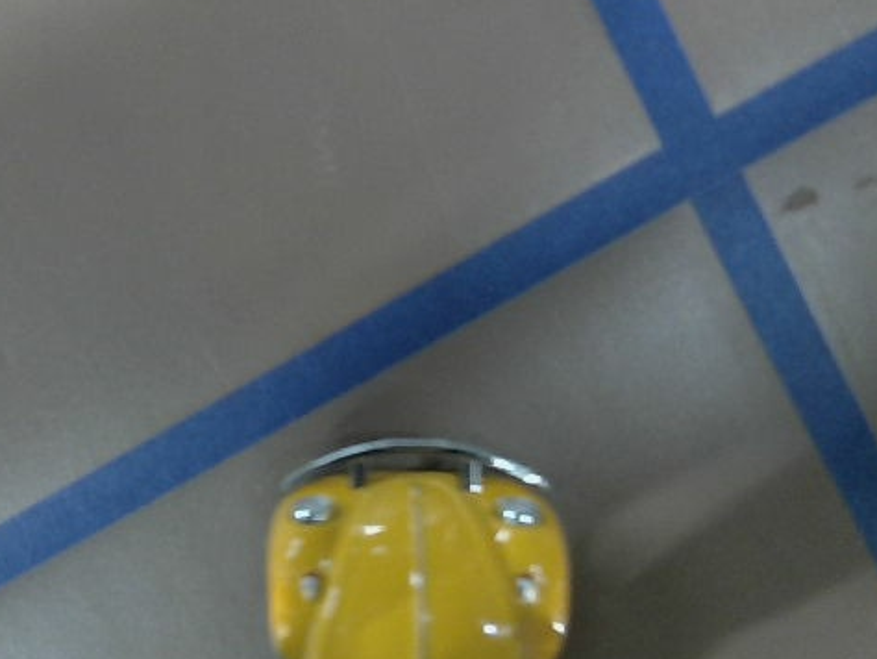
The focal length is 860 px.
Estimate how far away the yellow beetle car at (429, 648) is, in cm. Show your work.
Physical size: about 4.8 cm
Endpoints: (276, 648), (561, 648)
Size in the image = 561 - 276 = 285 px
Distance from the camera = focal length * physical size / size in the image = 860 * 4.8 / 285 = 14.5 cm
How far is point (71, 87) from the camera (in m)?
0.153
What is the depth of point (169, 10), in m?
0.151
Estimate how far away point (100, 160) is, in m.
0.155
